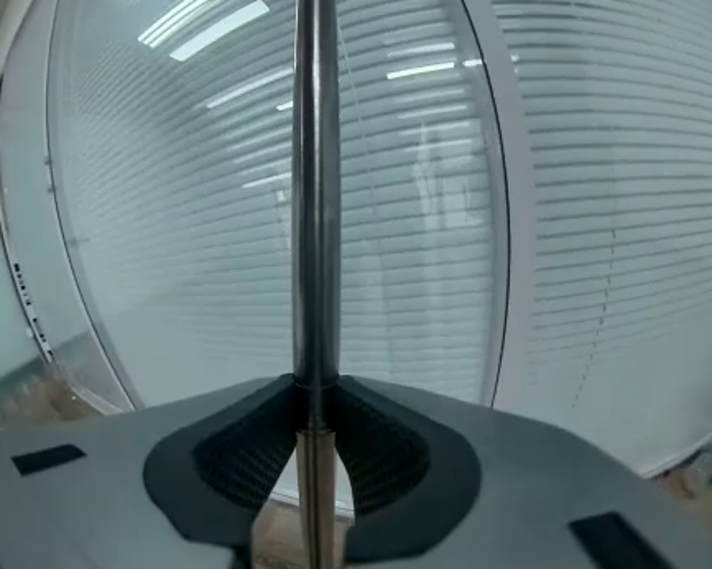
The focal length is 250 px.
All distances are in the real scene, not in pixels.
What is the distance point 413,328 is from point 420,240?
0.404ft

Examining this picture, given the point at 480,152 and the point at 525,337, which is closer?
the point at 480,152

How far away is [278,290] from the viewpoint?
0.369m

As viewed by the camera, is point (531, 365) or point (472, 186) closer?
point (472, 186)

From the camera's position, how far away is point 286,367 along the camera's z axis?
0.425 metres

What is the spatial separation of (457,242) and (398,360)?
192 mm

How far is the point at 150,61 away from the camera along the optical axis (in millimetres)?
242

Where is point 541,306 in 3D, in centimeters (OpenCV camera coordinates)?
(24.4, 3.4, 29.8)

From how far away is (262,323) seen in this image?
398 millimetres

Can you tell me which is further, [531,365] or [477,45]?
[531,365]

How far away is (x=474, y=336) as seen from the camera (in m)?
0.336

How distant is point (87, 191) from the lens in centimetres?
36.4

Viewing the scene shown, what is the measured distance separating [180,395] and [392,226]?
26.92 inches

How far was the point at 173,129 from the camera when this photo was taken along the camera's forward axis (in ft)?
0.949

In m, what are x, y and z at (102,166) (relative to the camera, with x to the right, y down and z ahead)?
(-0.548, -0.246, 0.335)

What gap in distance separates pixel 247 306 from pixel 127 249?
0.329 metres

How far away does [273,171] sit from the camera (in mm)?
299
